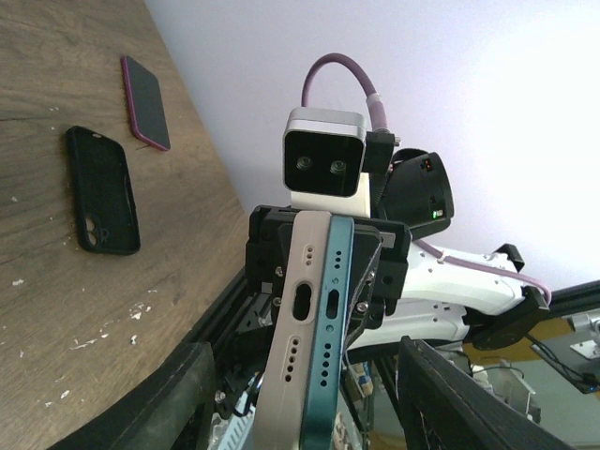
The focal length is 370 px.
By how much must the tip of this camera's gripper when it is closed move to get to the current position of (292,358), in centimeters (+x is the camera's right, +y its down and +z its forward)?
(-0.4, 0.1, 0.5)

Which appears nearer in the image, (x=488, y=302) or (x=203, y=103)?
(x=488, y=302)

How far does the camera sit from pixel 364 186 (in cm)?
22.2

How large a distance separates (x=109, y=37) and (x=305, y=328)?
0.612 meters

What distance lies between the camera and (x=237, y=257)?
67.6cm

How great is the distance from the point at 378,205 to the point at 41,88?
392mm

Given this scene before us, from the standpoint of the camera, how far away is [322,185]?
20.7 centimetres

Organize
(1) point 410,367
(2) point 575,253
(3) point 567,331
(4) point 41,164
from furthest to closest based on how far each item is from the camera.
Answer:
(3) point 567,331 > (2) point 575,253 > (4) point 41,164 > (1) point 410,367

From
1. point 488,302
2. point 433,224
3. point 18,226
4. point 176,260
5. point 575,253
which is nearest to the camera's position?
point 433,224

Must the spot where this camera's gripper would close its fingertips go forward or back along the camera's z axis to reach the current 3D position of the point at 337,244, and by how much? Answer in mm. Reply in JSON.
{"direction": "forward", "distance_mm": 21}

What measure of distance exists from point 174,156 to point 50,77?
0.206 metres

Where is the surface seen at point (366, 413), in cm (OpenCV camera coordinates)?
(18.1, 53.9, 106.0)

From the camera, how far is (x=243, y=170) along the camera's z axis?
79.2 cm

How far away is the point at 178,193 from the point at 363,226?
433 mm

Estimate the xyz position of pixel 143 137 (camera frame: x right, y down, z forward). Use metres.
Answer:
(-0.230, -0.131, 0.527)

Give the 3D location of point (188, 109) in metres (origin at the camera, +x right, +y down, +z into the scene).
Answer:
(-0.218, -0.225, 0.693)

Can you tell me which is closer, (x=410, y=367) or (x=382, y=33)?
(x=410, y=367)

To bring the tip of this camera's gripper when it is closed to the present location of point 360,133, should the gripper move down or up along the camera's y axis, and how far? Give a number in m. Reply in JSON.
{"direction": "up", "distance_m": 0.082}

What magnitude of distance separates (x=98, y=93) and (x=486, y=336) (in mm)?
596

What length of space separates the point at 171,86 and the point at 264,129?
195 mm

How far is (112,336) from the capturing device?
38.0cm

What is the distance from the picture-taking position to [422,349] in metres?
0.084

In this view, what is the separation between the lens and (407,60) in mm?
670

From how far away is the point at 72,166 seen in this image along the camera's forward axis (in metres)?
0.398

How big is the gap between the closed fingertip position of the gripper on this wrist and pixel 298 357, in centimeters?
0.4

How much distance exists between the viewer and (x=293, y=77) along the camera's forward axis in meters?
0.719

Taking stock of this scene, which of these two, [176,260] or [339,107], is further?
[339,107]
